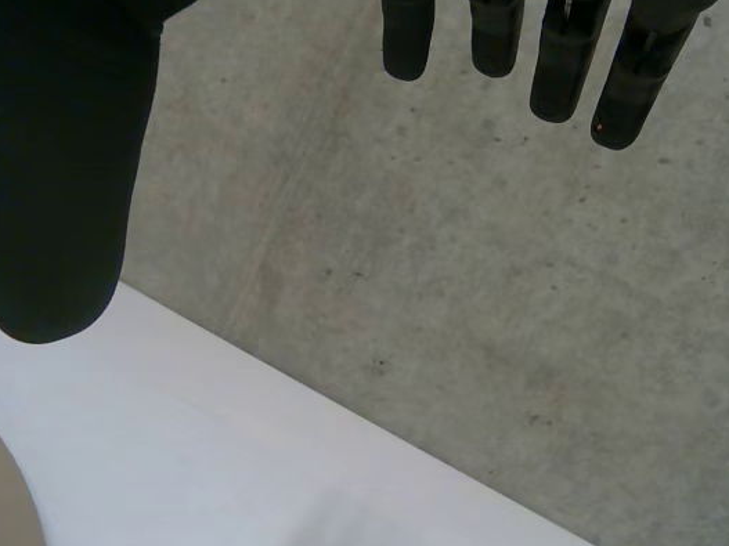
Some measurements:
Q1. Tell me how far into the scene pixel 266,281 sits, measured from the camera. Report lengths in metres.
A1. 0.738

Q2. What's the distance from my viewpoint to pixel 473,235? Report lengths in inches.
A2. 26.0

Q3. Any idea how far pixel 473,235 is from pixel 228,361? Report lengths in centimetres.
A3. 34.7

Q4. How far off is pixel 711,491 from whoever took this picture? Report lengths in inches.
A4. 24.4

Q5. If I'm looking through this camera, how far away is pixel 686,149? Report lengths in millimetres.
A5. 586

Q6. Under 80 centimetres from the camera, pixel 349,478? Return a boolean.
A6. true

